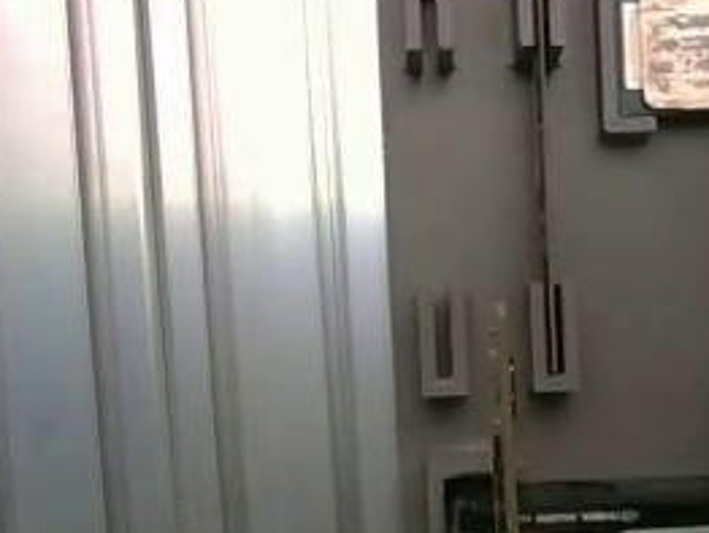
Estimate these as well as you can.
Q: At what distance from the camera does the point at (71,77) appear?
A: 38.6 cm
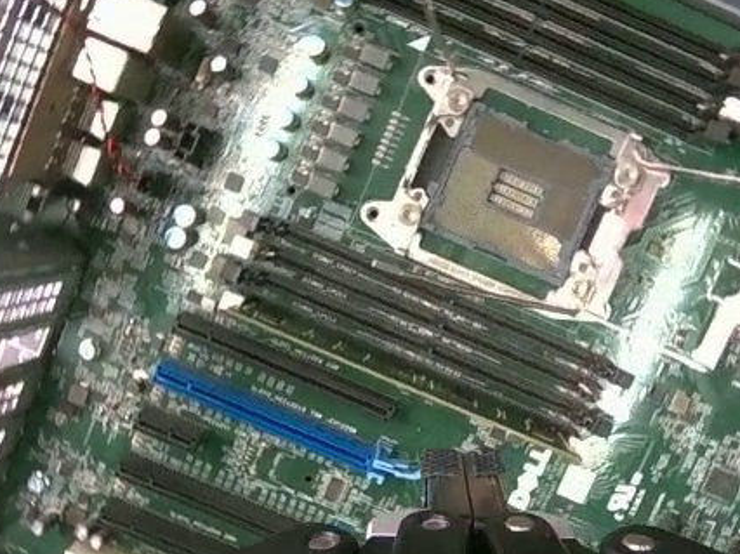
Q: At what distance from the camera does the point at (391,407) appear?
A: 26.2 cm
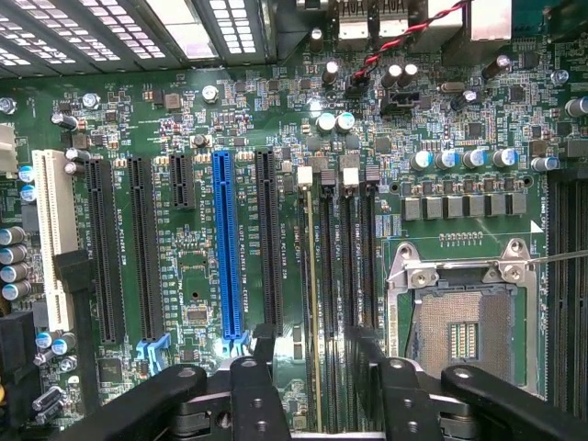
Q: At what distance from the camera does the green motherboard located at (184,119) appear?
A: 17.8 cm
